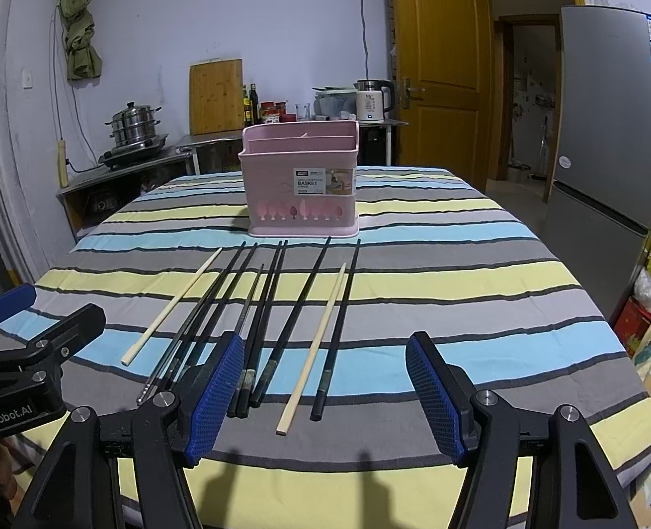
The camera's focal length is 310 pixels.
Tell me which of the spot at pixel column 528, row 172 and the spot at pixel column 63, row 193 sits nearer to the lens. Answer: the spot at pixel column 63, row 193
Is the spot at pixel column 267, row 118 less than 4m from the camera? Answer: yep
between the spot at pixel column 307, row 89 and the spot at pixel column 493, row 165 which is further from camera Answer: the spot at pixel column 493, row 165
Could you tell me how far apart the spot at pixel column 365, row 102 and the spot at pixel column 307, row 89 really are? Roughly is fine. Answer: 0.5m
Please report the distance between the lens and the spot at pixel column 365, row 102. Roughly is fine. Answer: 1.4m
